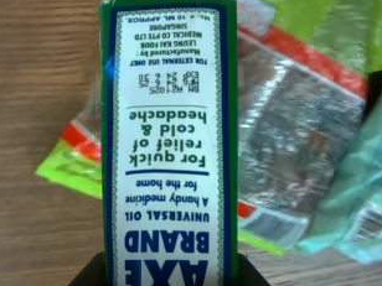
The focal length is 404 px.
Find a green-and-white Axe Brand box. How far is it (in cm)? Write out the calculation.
Location: (168, 138)
Edge pixels: (103, 171), (231, 171)
Size in pixels = 231 − 103 = 128 px
Real size ≈ 2.4 cm
Distance from the camera = focal length × real size ÷ size in pixels = 404 × 2.4 ÷ 128 = 7.6 cm
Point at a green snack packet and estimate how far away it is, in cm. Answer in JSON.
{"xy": [299, 63], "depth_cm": 17.2}
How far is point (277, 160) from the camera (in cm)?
18.7
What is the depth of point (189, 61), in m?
0.079
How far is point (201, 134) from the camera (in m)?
0.077
